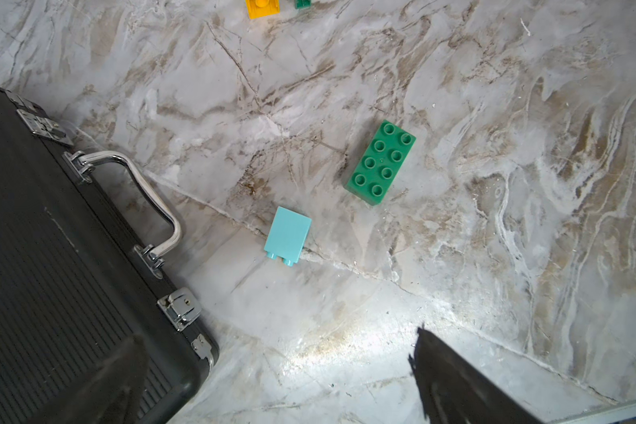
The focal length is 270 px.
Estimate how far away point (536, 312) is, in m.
0.229
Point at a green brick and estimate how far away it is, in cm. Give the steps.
Location: (379, 165)
Endpoints: (360, 197), (401, 129)
Apparent size = √((401 - 360)² + (197 - 129)²) = 79 px
Real size ≈ 6.7 cm
Distance from the camera = focal length × real size / apparent size = 270 × 6.7 / 79 = 22.9 cm
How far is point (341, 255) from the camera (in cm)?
24.5
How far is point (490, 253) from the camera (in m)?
0.237
